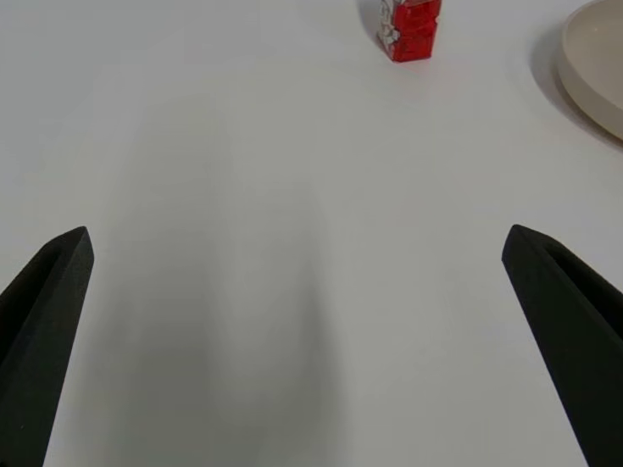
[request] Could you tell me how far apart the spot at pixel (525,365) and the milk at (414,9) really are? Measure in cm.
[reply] Approximately 28.8cm
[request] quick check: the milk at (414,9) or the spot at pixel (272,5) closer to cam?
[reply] The milk at (414,9)
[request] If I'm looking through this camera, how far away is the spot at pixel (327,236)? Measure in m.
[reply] Approximately 0.344m
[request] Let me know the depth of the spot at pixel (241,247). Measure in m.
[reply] Approximately 0.333m
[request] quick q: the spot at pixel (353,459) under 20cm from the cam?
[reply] Nope
